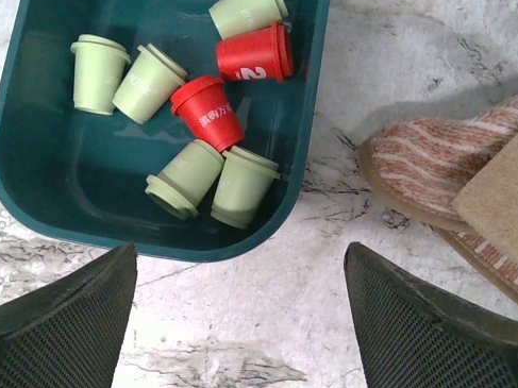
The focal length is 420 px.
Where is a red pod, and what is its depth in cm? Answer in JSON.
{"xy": [200, 103], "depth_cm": 24.4}
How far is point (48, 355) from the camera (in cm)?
8.3
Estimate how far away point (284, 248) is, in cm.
26.3
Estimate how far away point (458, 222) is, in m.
0.221
